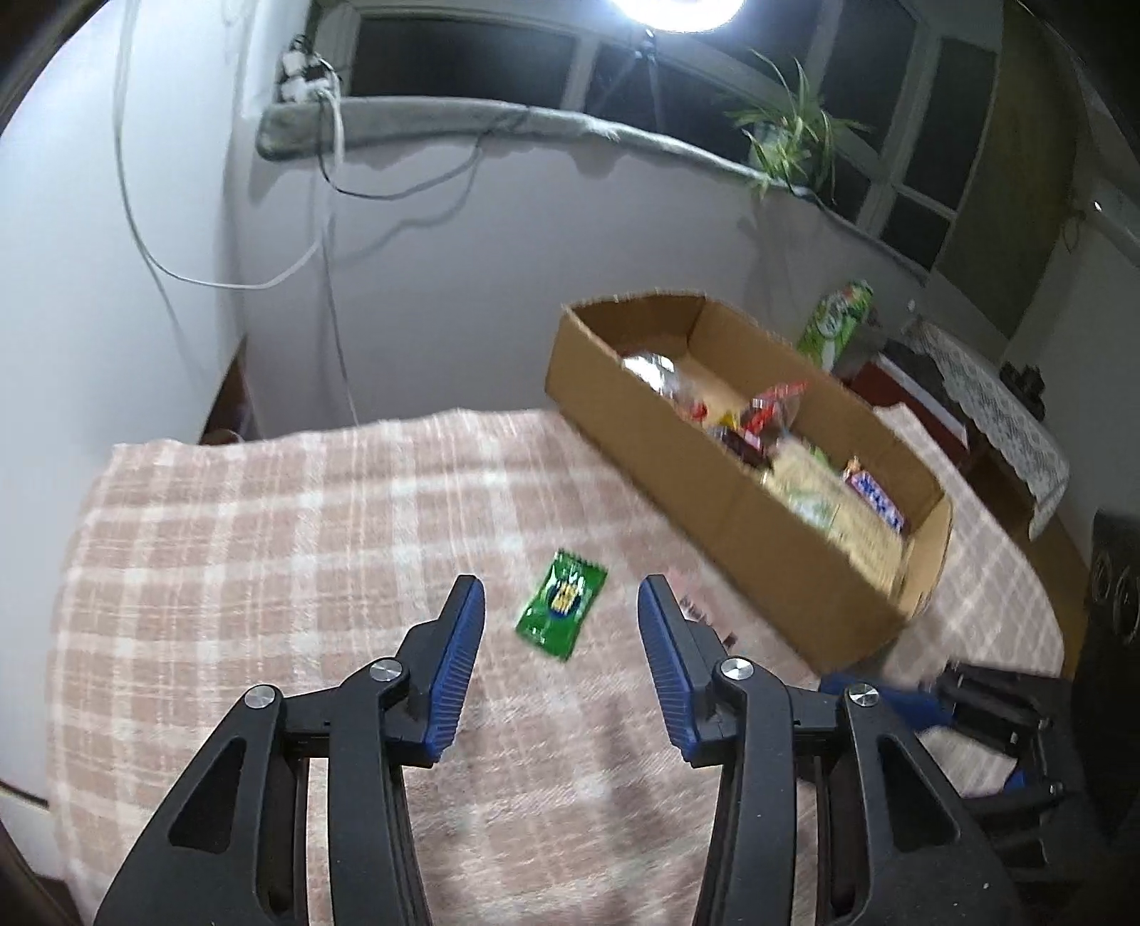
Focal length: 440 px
Is the green snack packet narrow enough to be grasped by fingers that can open only to 41 millimetres?
A) No
B) Yes
=> B) Yes
Toward the cardboard box at pixel column 784, row 541: must the green snack packet shift left or right in the frame?
A) right
B) left
=> A) right
